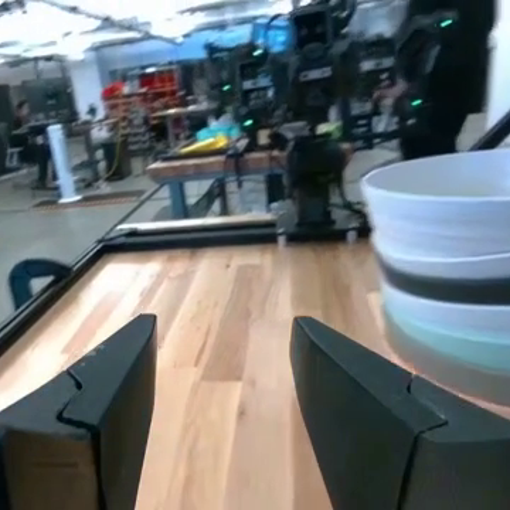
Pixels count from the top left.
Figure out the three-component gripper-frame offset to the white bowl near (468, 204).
Looks like 0.119 m right, 0.007 m up and 0.112 m forward.
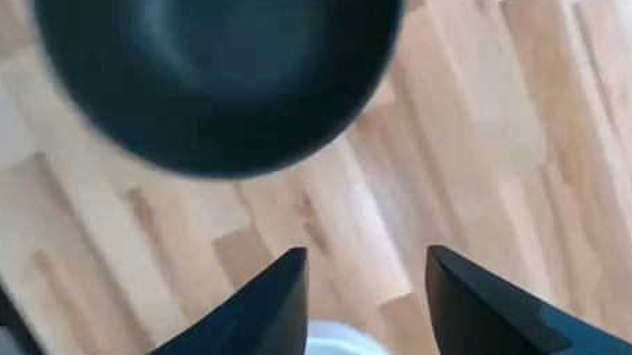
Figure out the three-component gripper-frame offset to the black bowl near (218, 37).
Looks like 0.082 m left, 0.045 m up and 0.205 m forward.
